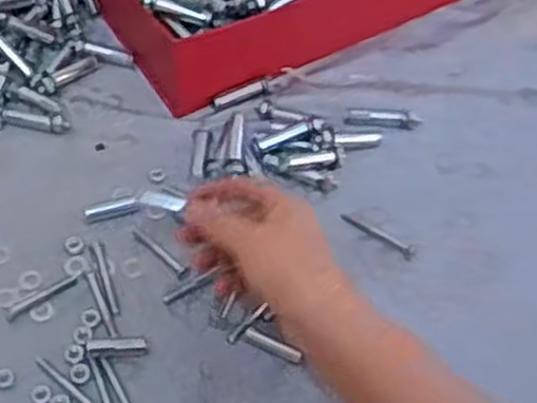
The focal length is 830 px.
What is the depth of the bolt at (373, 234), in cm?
57.3
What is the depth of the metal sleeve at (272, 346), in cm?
52.7
